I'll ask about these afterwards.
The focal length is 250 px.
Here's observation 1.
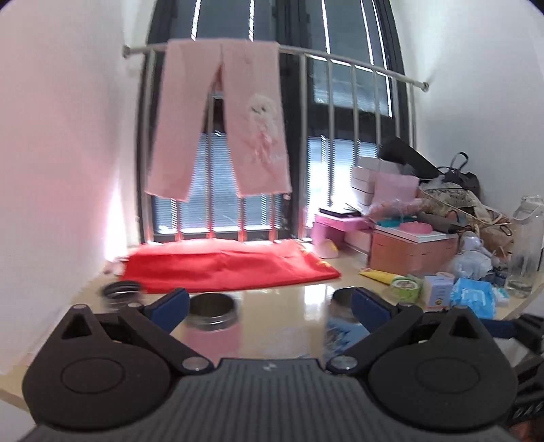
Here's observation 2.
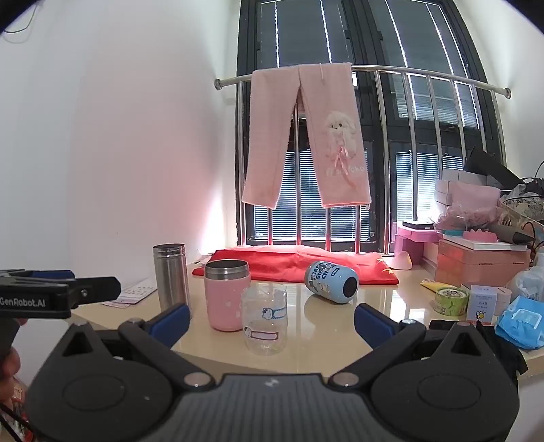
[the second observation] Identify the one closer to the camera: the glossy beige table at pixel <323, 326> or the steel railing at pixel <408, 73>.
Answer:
Pretty sure it's the glossy beige table.
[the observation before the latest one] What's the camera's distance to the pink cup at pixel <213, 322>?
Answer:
288 millimeters, roughly.
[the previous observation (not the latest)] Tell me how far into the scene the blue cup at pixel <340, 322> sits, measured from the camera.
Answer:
The camera is 306 millimeters from the blue cup at pixel <340, 322>.
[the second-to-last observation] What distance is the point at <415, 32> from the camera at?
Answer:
1018 millimeters.
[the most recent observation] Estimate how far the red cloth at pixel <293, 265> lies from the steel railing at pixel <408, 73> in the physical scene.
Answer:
Somewhere around 1034 millimeters.
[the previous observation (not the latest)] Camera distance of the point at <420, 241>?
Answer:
583 millimeters.
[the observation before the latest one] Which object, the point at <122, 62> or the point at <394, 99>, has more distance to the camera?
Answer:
I think the point at <394, 99>.
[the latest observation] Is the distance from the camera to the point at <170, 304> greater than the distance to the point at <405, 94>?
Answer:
nope
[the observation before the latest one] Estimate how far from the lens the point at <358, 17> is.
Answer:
I'd say 1082 millimeters.
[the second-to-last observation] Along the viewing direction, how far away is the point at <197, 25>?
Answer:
Close to 919 millimeters.
